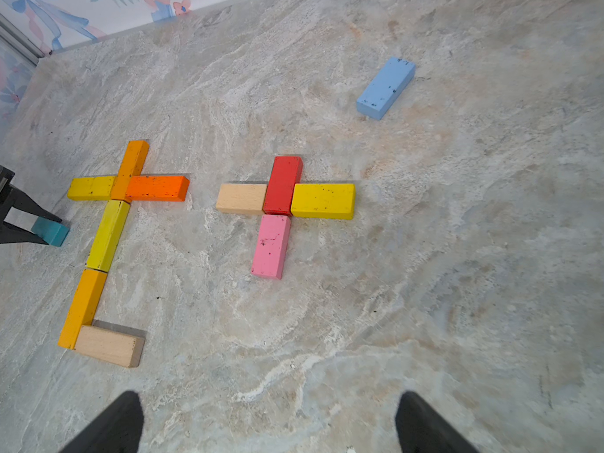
Q: To keep a tool well away from the light blue block near column 391, row 80, on which side of the red block near column 286, row 176 should it wait, right or left in the image?
A: Left
Q: Would it be wrong to deny that the red block near column 286, row 176 is to the left of the light blue block near column 391, row 80, from the camera's perspective?
A: Yes
Q: With a left-right mirroring error, which side of the gripper would the yellow block near column 327, row 201 show up on in the camera image, right or left?
A: Left
